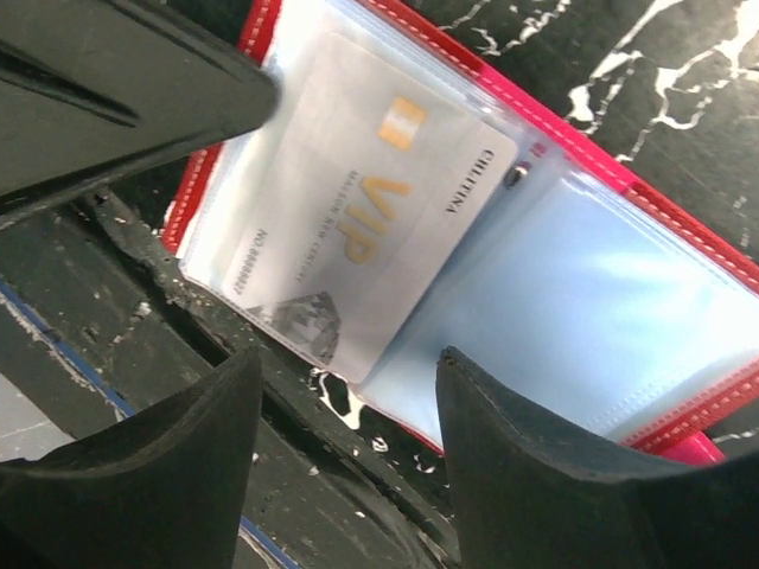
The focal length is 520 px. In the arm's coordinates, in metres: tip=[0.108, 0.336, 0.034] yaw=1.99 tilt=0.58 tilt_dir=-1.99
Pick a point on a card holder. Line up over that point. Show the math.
Card holder: pixel (414, 222)
Going straight down, the gripper lands at: (360, 340)
Error right in the picture ≈ 0.016 m
Error up in the picture ≈ 0.040 m
Picture right, in the arm's axes = (cos(yaw), sin(yaw)) = (cos(1.99), sin(1.99)) = (-0.407, 0.913)
Picture up, in the arm's axes = (-sin(yaw), cos(yaw)) = (-0.913, -0.407)
Move = error right · picture right + error up · picture up = 0.016 · (-0.407, 0.913) + 0.040 · (-0.913, -0.407) = (-0.043, -0.002) m
Target = tip + move = (0.108, 0.336) + (-0.043, -0.002) = (0.065, 0.334) m
Distance to move = √((-0.043)² + (-0.002)²) = 0.043 m
Already lined up (within 0.02 m)? 0.043 ≥ 0.02, so no
